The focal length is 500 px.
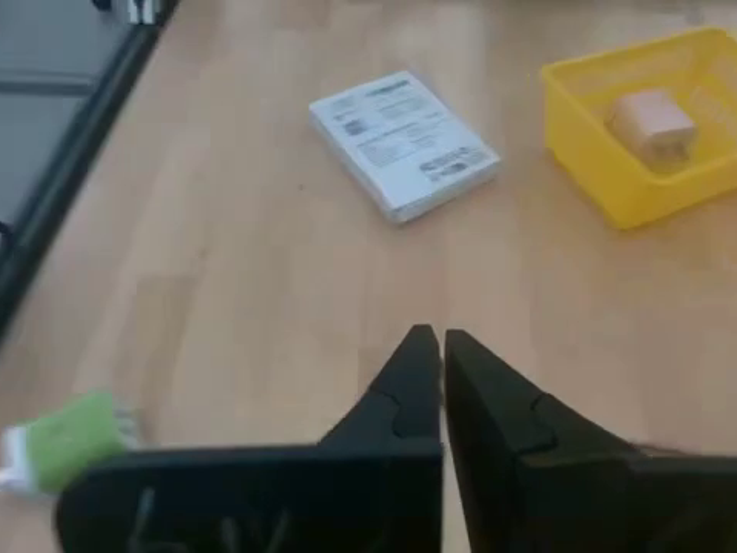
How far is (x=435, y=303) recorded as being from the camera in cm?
27.4

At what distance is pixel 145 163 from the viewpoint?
342 millimetres

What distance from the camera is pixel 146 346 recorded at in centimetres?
26.4

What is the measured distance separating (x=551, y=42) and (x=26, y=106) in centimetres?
154.7

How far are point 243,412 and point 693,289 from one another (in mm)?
256

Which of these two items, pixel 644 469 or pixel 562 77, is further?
pixel 562 77

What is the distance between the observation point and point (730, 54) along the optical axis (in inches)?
12.76

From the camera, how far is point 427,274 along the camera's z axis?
0.285 m

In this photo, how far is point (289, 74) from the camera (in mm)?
397

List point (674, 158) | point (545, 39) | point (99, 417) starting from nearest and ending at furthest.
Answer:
point (99, 417), point (674, 158), point (545, 39)

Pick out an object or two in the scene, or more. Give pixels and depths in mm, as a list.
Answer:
- pink block (651, 114): 319 mm
- white labelled packet (406, 146): 325 mm

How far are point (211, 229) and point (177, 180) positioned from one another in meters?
0.051

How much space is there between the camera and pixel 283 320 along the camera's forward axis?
271 mm

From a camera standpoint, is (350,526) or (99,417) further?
(99,417)

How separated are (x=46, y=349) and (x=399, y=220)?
0.654 feet

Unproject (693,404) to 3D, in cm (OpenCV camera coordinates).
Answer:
(16.2, 6.4, 23.6)

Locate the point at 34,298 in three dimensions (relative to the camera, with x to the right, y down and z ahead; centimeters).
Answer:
(-18.1, 1.2, 28.3)

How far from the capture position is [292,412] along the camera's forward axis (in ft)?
0.792
